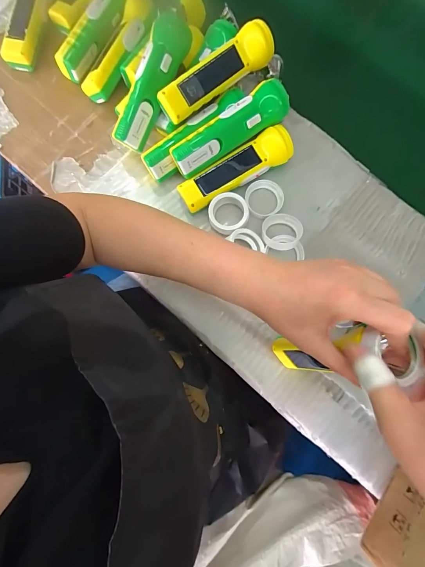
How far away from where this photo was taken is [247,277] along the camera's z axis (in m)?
0.262

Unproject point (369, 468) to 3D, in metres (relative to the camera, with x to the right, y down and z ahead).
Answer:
(0.192, 0.227, 0.364)

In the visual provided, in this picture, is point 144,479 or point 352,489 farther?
point 352,489

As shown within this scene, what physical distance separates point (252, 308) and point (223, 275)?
0.040 metres

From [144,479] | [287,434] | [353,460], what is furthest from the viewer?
[287,434]

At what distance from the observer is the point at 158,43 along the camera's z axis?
37.0 centimetres

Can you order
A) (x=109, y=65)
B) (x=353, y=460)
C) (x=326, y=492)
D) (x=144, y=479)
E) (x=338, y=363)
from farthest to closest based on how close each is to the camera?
1. (x=326, y=492)
2. (x=109, y=65)
3. (x=353, y=460)
4. (x=338, y=363)
5. (x=144, y=479)

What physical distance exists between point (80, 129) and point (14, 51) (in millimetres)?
142

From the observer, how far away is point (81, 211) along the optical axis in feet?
0.968

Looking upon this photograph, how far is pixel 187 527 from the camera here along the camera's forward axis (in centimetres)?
22.7

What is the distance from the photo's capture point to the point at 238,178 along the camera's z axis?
39.9 centimetres

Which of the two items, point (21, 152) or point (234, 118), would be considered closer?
point (234, 118)

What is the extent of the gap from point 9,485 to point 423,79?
0.790 meters

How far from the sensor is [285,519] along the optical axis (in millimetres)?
543

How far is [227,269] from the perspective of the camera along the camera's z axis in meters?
0.269

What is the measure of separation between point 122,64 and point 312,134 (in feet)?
0.959

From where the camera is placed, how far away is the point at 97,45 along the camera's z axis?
17.46 inches

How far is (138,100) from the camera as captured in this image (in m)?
0.387

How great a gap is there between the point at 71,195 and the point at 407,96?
0.624 meters

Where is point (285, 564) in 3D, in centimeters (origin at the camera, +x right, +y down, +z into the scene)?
(12.6, 48.4, 51.4)

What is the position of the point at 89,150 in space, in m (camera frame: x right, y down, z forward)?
(-0.180, -0.195, 0.438)

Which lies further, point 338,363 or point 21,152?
point 21,152

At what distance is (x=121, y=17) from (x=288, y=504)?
87.0 centimetres
